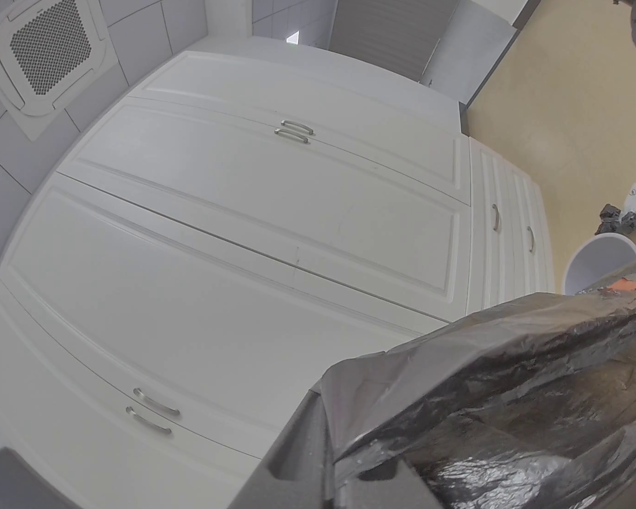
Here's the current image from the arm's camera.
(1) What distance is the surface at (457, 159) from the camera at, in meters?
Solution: Approximately 0.76 meters.
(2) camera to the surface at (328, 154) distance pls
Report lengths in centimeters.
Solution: Approximately 67 centimeters.
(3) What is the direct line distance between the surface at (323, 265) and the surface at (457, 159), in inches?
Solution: Approximately 26 inches.
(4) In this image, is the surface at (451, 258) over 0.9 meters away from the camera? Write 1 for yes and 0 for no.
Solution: 0
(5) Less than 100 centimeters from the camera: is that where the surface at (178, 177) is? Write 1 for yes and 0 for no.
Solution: 1
